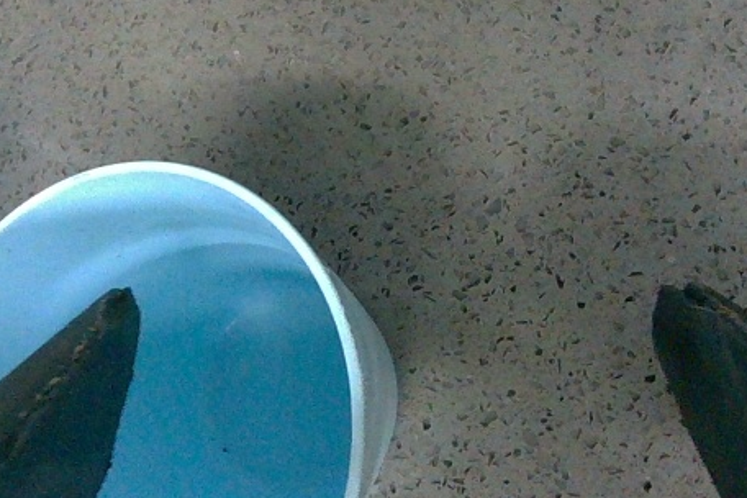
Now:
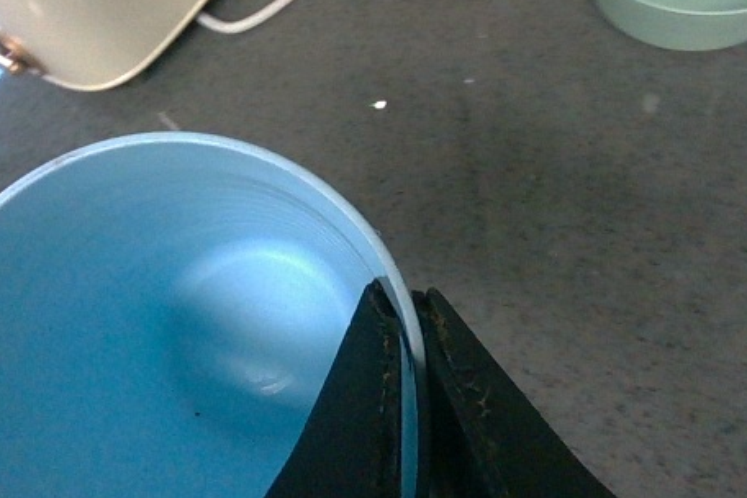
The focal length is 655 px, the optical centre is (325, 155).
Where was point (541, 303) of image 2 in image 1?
[233, 127]
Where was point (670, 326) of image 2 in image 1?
[400, 97]
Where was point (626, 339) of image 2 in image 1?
[347, 135]
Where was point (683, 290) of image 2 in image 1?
[408, 44]
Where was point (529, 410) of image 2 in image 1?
on the gripper
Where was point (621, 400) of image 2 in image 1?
[355, 218]
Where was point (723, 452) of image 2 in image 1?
[494, 240]
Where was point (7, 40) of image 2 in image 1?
out of view
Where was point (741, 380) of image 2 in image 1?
[500, 136]
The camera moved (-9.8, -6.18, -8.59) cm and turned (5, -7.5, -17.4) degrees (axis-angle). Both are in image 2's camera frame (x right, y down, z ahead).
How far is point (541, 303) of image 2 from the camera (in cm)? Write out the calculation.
In image 1: (233, 127)
Lens distortion: small
With the camera's turn undone = (233, 127) rotated by (-5, 7.5, 17.4) degrees = (322, 170)
Disparity in x = 322 - 541 = -219 px
Pixels from centre = 322 - 325 = -3 px
Depth = (focal length · move right - pixels from centre · move ahead) / disparity = (655 · (-9.8) - (-3) · (-8.59)) / (-219) = (-6419 - 25.77) / (-219) = -6444.77 / (-219) = 29.4 cm
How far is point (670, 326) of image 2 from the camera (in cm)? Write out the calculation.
In image 1: (400, 97)
Lens distortion: small
With the camera's turn undone = (400, 97) rotated by (-5, 7.5, 17.4) degrees = (493, 192)
Disparity in x = 493 - 670 = -177 px
Pixels from centre = 493 - 325 = 168 px
Depth = (focal length · move right - pixels from centre · move ahead) / disparity = (655 · (-9.8) - 168 · (-8.59)) / (-177) = (-6419 - (-1443.12)) / (-177) = -4975.88 / (-177) = 28.1 cm
